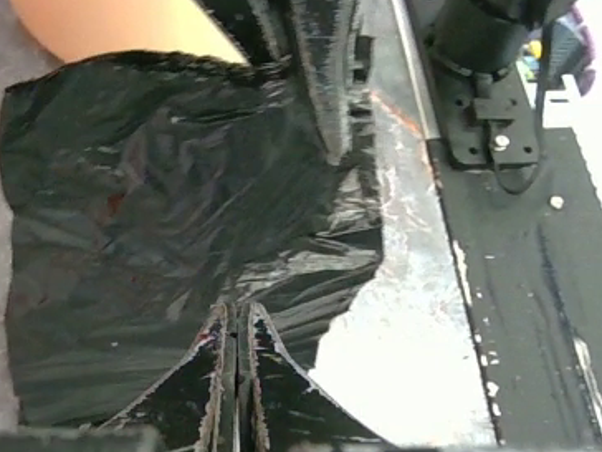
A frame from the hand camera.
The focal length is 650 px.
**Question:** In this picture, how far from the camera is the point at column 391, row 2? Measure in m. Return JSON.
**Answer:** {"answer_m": 0.512}

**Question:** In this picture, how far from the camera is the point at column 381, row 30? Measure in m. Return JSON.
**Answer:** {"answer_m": 0.500}

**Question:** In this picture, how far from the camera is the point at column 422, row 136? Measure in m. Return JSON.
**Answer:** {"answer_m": 0.461}

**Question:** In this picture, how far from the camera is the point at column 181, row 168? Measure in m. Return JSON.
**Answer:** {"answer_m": 0.151}

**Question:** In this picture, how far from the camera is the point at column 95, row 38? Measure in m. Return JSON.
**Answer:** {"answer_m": 0.387}

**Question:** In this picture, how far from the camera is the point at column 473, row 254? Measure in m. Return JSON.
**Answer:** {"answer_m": 0.425}

